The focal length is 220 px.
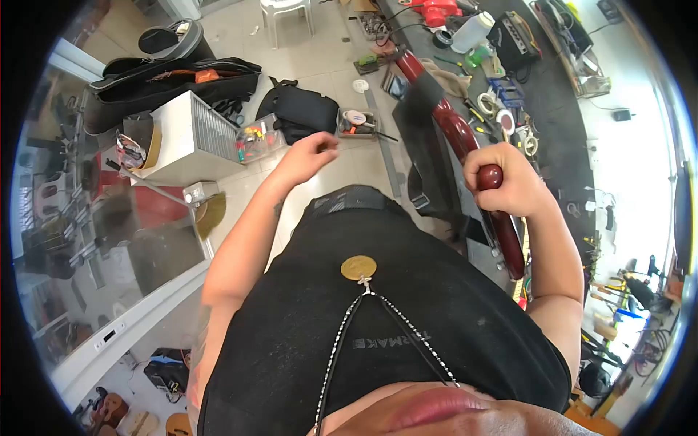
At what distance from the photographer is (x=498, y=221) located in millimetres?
328

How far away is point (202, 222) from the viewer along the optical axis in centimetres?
122.4

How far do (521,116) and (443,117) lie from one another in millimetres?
839

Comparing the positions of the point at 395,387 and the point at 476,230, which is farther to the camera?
the point at 476,230

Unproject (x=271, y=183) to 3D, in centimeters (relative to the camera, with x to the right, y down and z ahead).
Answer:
(-14.7, -6.0, 38.4)

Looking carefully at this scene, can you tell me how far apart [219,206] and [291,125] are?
2.394 feet

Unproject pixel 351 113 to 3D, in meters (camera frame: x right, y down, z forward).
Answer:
(-0.007, -0.650, 1.307)

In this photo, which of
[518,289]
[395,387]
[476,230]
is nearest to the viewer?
[395,387]

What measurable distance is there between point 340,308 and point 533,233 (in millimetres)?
295

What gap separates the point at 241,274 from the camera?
1.018 ft

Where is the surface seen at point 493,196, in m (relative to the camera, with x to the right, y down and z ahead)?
(0.169, -0.024, 0.230)

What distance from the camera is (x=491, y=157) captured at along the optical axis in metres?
0.229

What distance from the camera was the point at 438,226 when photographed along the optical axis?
1.594 metres

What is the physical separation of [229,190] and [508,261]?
5.111 feet

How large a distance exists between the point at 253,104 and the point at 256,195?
1320mm

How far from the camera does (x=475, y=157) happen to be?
24.7 cm

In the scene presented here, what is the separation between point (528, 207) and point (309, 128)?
1.326 m

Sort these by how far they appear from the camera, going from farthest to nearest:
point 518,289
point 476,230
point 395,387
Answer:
1. point 518,289
2. point 476,230
3. point 395,387

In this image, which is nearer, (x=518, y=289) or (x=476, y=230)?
(x=476, y=230)

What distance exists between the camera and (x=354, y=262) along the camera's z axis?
28.5 centimetres

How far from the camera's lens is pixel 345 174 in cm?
145.1

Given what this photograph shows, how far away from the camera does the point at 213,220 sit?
129.1cm
